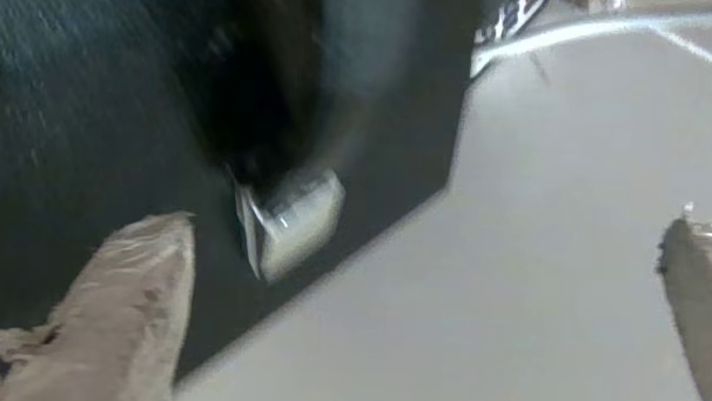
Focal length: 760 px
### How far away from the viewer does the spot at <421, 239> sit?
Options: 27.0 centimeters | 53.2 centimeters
53.2 centimeters

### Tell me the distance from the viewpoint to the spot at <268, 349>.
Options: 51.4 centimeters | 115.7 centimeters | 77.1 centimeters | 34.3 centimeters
51.4 centimeters

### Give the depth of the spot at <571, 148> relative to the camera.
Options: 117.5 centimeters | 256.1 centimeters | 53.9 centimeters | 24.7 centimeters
53.9 centimeters

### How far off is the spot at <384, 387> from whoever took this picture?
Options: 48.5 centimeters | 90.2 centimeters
48.5 centimeters

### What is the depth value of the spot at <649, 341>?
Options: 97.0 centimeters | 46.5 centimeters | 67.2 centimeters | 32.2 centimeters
46.5 centimeters

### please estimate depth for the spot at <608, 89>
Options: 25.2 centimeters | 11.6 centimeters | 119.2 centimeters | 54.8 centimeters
54.8 centimeters

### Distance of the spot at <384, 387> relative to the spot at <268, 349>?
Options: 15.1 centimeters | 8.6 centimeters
8.6 centimeters

